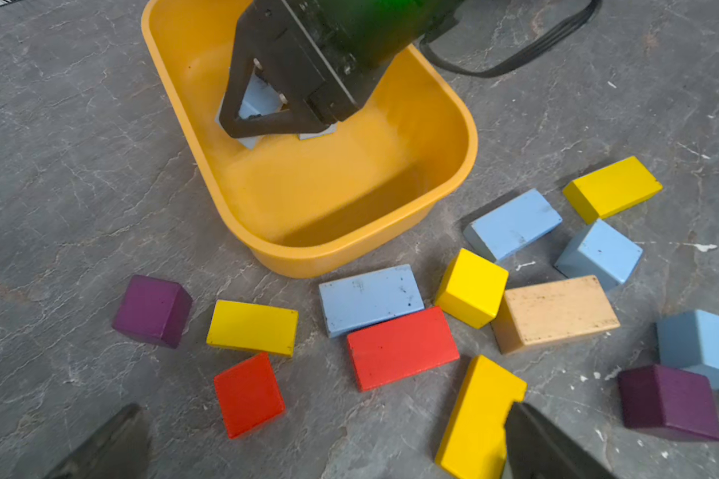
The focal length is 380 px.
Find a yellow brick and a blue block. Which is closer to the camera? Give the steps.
Yellow brick: pixel (616, 186), depth ≈ 27.9 cm
Blue block: pixel (704, 341), depth ≈ 21.3 cm
Depths: 21.3 < 27.9
Closer to the camera: blue block
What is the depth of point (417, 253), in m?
0.266
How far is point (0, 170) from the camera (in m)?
0.288
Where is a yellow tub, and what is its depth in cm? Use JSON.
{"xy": [319, 198], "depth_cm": 28.1}
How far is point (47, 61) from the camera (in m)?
0.344
